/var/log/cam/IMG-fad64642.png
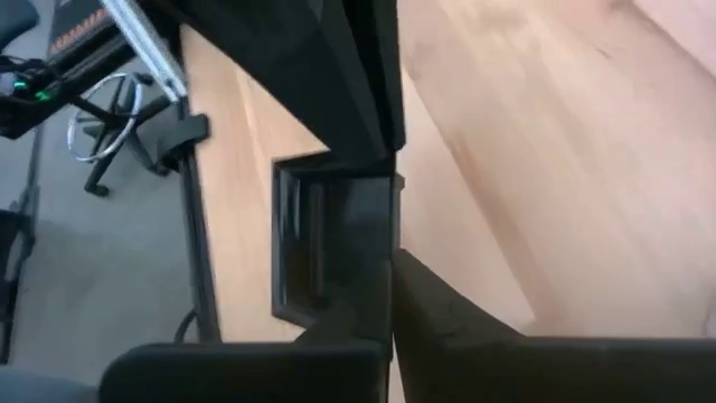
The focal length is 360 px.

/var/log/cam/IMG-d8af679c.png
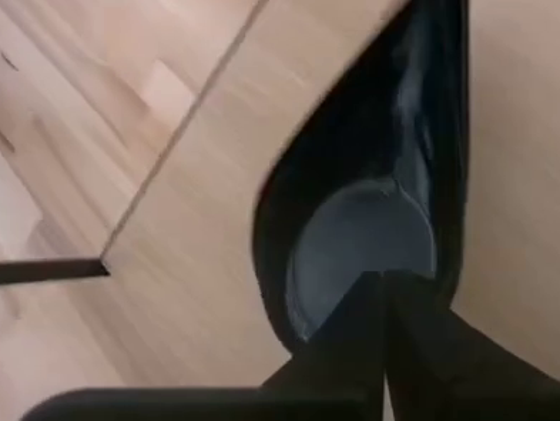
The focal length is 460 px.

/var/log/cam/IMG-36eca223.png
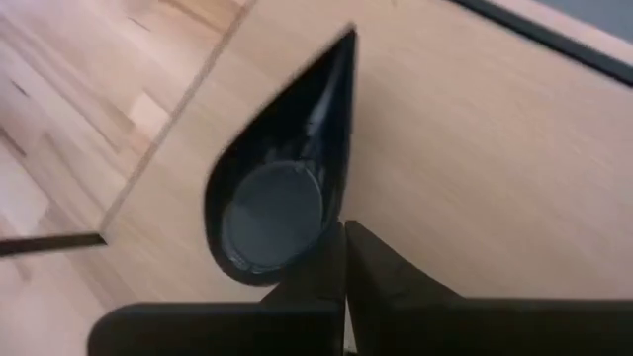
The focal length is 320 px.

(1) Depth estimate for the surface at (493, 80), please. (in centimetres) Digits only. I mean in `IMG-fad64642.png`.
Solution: 24.1
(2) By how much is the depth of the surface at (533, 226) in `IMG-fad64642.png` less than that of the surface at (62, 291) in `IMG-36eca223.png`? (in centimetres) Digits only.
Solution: 4.4
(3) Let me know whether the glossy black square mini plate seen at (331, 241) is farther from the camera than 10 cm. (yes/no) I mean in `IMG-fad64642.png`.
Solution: Yes.
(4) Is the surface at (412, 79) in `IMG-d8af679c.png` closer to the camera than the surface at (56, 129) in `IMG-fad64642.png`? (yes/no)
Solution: Yes.
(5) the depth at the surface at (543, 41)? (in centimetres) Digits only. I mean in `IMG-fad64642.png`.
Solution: 23.7
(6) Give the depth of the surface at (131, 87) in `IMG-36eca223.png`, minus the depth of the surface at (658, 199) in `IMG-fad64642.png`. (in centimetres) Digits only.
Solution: 6.1
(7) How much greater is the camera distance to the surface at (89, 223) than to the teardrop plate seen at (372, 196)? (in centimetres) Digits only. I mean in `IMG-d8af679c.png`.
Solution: 15.7
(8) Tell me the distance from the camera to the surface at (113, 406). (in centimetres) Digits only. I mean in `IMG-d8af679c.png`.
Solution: 3.7
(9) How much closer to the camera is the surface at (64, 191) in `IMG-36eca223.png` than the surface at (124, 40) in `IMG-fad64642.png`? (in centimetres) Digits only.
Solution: 15.3
